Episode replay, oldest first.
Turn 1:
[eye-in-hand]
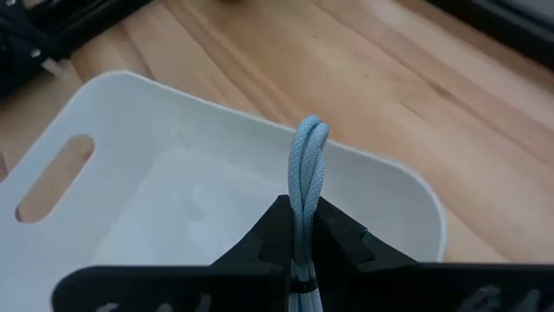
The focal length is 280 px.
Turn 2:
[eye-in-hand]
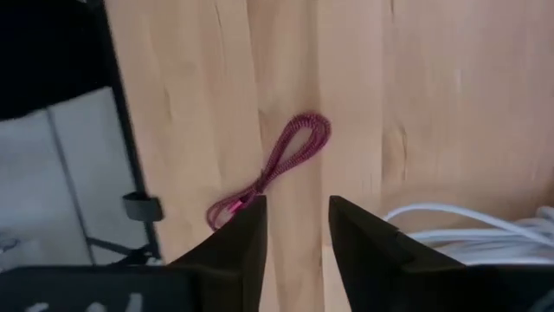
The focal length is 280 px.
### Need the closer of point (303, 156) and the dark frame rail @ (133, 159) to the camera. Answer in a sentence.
Weighing point (303, 156) against the dark frame rail @ (133, 159) for camera distance, the nearer is point (303, 156).

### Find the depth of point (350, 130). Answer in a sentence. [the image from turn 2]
Point (350, 130) sits 19.0 cm from the camera.

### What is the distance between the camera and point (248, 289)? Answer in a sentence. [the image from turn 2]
The range from the camera to point (248, 289) is 6.5 cm.

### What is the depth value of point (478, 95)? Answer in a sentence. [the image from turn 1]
The distance from the camera to point (478, 95) comes out to 20.6 cm.

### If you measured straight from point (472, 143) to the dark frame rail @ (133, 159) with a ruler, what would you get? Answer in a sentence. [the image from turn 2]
Taking depth into account, point (472, 143) and the dark frame rail @ (133, 159) are 29.3 cm apart.

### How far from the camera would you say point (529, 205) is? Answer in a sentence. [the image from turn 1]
Point (529, 205) appears at a camera distance of 17.2 cm.

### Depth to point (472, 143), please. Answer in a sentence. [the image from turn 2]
The camera is separated from point (472, 143) by 16.3 cm.

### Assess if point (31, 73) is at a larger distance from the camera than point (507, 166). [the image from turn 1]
yes

